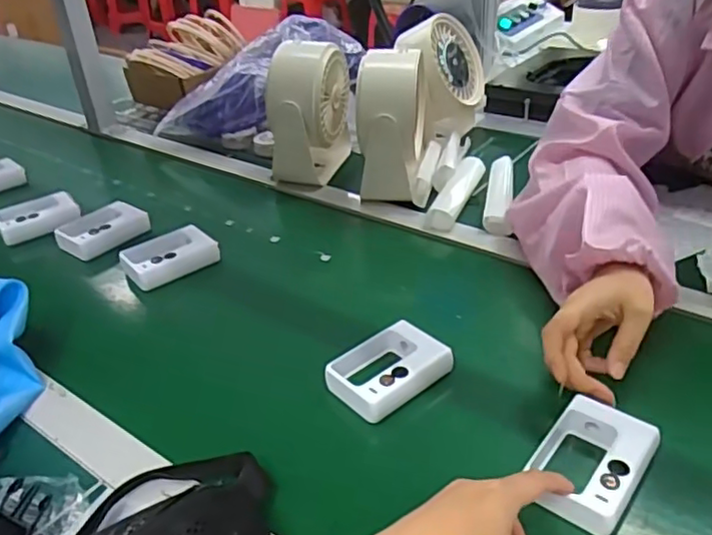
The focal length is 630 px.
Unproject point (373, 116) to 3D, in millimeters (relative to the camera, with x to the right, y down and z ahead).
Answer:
(20, -179, 750)

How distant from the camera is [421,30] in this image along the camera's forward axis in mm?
877

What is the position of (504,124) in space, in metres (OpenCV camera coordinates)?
(0.236, -0.228, 1.006)

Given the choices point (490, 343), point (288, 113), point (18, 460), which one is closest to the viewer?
point (18, 460)

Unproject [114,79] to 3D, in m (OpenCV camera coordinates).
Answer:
(-0.408, -0.318, 1.068)

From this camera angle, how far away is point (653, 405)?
69.9 centimetres

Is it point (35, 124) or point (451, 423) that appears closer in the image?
point (451, 423)

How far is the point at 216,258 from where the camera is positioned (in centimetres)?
72.3

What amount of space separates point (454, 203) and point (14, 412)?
50.3 centimetres

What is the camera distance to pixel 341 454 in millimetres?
517

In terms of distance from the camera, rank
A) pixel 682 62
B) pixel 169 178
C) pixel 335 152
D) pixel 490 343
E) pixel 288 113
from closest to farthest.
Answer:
pixel 490 343 < pixel 682 62 < pixel 288 113 < pixel 335 152 < pixel 169 178

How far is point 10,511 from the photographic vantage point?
420 mm

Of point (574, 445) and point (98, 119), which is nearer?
point (574, 445)

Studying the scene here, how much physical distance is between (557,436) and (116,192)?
2.236ft

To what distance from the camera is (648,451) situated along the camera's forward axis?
44.5 centimetres

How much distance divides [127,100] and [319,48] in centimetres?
46.0

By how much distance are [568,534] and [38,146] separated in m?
0.987

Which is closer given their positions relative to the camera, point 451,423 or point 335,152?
point 451,423

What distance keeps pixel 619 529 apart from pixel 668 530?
0.034 metres

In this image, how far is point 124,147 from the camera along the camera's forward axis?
1.098m

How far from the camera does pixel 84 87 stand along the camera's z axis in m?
1.020

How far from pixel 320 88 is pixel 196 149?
0.294 metres

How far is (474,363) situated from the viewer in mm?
569
